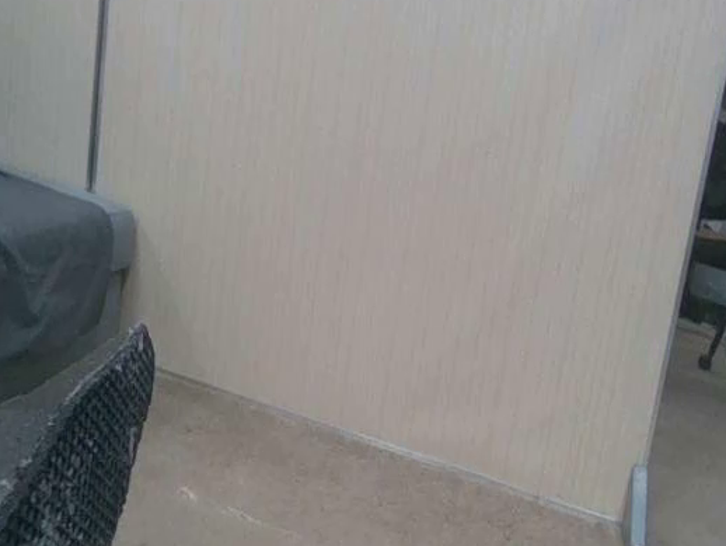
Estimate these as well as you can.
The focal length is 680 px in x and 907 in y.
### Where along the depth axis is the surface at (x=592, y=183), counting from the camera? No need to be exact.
121 cm

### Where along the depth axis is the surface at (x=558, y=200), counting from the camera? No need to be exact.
123 cm

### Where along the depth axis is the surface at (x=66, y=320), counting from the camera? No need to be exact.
128 cm

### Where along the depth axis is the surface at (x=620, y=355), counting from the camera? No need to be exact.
125 cm

